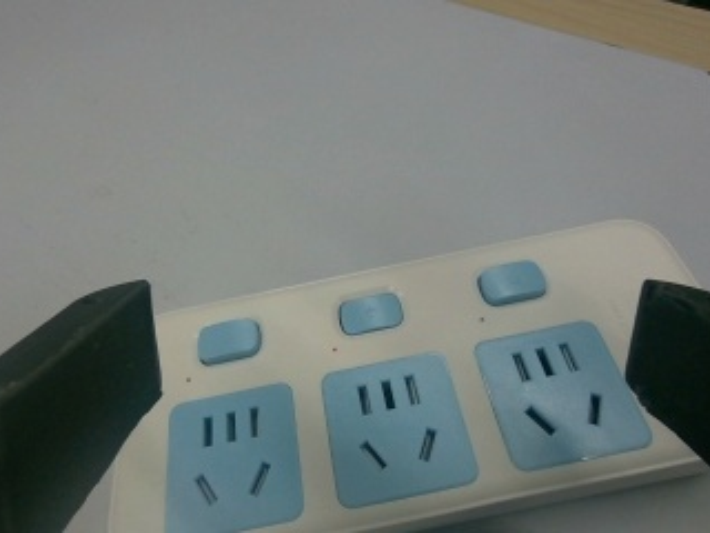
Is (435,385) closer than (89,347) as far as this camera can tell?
No

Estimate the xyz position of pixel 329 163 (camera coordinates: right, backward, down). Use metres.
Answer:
(-0.012, -0.223, -0.048)

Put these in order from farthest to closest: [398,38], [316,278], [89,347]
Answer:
1. [398,38]
2. [316,278]
3. [89,347]

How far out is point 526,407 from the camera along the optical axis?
12.2cm

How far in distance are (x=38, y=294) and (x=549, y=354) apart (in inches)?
7.70

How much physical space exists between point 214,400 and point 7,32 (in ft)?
1.166

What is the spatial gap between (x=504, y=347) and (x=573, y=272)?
0.033 meters

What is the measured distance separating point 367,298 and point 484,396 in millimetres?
43

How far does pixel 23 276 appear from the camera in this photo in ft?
0.667

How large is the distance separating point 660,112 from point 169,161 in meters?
0.231

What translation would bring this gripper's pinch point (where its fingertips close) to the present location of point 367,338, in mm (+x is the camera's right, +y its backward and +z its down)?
(-4, -25, 14)

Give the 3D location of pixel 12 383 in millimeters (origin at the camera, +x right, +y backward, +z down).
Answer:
(-42, -58, 14)

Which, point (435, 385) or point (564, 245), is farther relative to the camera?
point (564, 245)

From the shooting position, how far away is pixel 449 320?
0.138m

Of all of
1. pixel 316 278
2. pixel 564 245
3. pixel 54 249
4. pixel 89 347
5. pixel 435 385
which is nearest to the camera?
pixel 89 347

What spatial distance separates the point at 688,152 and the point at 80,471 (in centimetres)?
23.8

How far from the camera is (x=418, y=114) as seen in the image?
0.774 ft

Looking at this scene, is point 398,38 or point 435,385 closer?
point 435,385

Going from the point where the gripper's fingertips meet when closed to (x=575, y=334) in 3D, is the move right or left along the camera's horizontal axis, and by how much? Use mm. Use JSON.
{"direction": "right", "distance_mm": 53}

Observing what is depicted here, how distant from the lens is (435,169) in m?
0.213

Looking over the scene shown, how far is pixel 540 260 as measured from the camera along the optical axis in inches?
5.75

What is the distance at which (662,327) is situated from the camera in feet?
0.269

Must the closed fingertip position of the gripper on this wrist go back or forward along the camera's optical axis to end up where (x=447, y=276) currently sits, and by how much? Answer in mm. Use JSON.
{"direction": "forward", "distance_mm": 34}

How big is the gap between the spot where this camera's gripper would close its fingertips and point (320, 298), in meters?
0.039

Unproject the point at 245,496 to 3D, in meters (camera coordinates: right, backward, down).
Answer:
(-0.027, -0.117, 0.056)

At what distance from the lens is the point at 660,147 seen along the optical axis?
20.7cm

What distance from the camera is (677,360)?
0.080m
